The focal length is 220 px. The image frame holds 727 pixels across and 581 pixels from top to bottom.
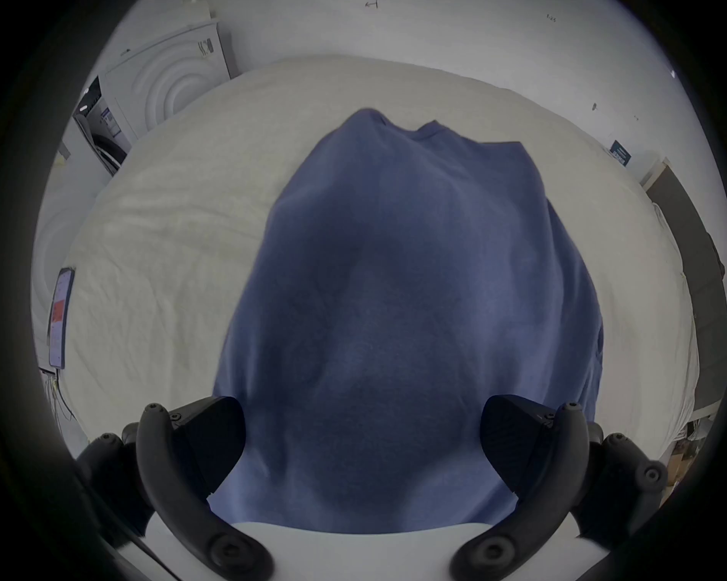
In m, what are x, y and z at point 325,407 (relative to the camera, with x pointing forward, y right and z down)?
(0.126, -0.025, 0.076)

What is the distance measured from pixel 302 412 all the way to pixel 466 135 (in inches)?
13.03

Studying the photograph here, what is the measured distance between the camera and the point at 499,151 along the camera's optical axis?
22.4 centimetres

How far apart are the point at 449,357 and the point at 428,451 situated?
6.8 cm

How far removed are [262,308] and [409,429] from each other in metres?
0.13

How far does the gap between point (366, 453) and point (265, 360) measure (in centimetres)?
9.1

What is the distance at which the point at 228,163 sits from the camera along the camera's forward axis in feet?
0.58

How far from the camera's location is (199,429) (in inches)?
2.66

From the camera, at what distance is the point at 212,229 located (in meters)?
0.14

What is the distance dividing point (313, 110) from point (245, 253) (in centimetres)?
22.8

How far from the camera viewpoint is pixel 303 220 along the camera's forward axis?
16.2 centimetres

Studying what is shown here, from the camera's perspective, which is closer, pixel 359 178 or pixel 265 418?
pixel 265 418

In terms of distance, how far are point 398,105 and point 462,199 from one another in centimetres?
18.6

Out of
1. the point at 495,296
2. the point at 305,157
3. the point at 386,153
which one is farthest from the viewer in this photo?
the point at 386,153

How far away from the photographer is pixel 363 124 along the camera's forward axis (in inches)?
8.20

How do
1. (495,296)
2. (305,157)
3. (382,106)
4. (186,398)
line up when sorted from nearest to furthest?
(186,398) → (495,296) → (305,157) → (382,106)

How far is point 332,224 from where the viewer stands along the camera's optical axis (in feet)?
0.54

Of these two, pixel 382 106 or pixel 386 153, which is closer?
pixel 386 153

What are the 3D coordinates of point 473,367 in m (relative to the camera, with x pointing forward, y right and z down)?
(0.135, 0.077, 0.055)

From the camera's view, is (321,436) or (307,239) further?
(307,239)

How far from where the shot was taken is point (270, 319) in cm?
13.8

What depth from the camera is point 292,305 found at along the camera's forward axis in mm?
143

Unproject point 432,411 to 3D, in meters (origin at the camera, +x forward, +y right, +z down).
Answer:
(0.125, 0.046, 0.081)
